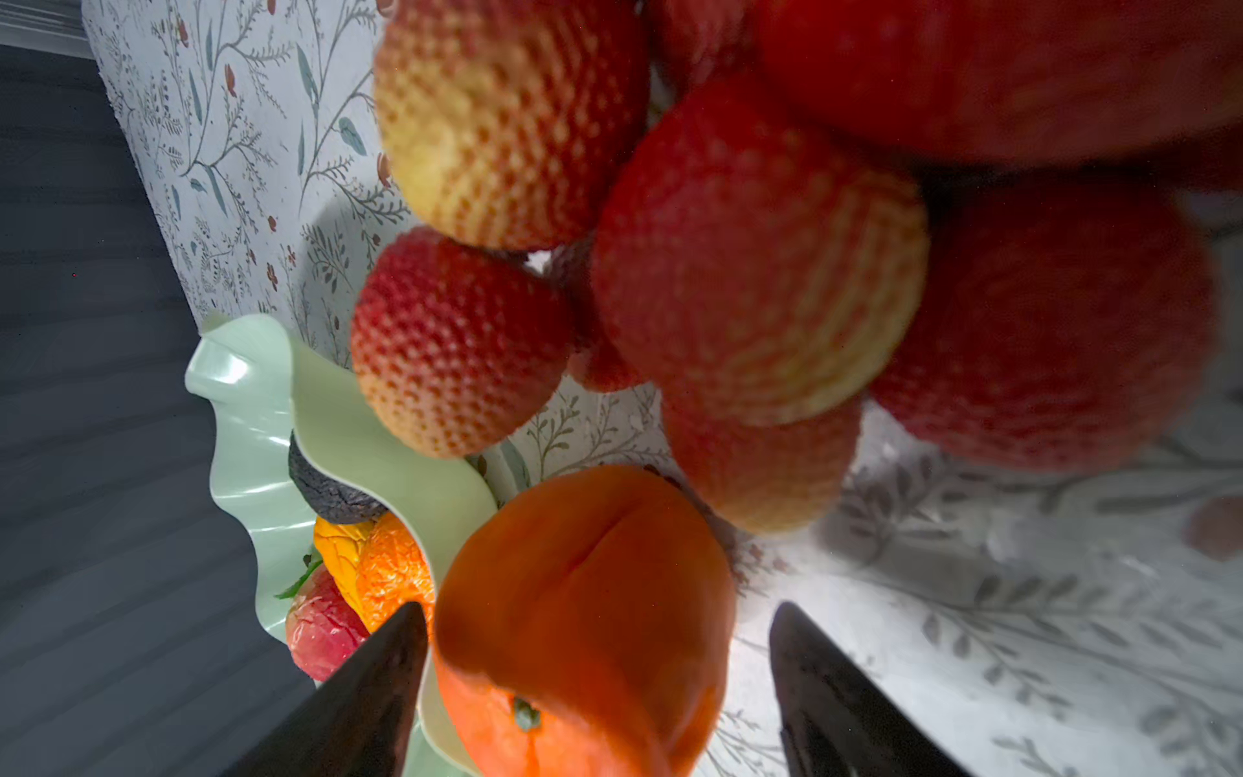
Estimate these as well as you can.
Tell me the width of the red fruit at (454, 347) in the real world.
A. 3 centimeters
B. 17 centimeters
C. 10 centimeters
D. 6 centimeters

A.

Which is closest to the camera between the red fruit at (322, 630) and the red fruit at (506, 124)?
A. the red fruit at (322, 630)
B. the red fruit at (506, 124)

B.

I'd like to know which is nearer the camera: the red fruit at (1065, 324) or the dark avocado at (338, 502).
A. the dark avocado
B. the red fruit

B.

